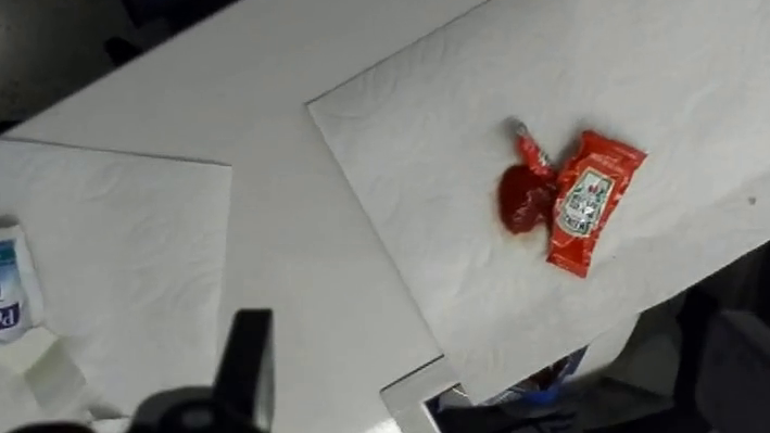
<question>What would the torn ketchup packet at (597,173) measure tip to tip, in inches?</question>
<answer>2.7</answer>
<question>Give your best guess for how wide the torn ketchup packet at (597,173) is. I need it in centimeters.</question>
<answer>3.0</answer>
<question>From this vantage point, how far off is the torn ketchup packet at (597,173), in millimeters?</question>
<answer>400</answer>
